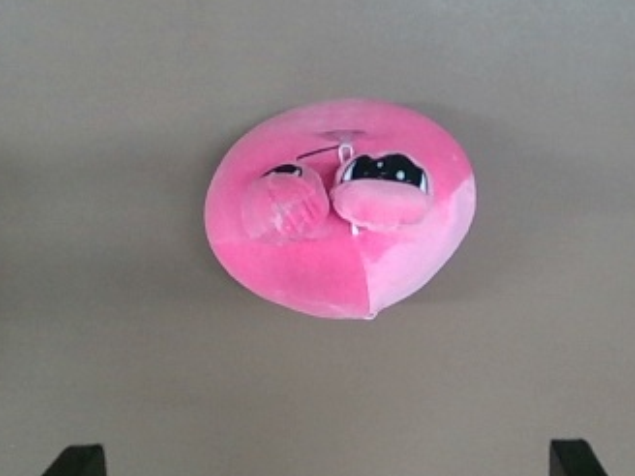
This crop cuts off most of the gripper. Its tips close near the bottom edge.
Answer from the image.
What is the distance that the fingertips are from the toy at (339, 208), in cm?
Estimated at 26.2 centimetres.
